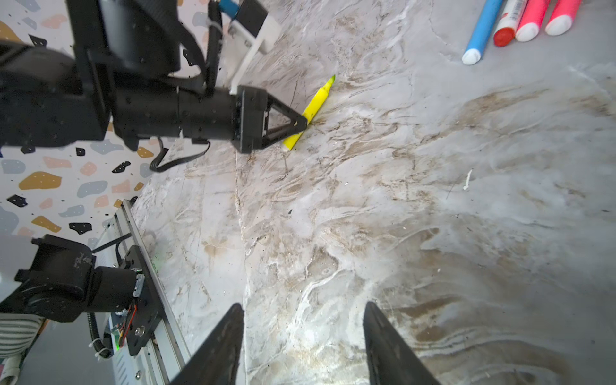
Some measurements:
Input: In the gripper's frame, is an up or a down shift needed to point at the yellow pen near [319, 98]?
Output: The gripper should go up.
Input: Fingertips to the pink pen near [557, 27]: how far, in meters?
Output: It measures 0.303 meters.
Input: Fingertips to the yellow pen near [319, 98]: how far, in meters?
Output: It measures 0.280 meters.
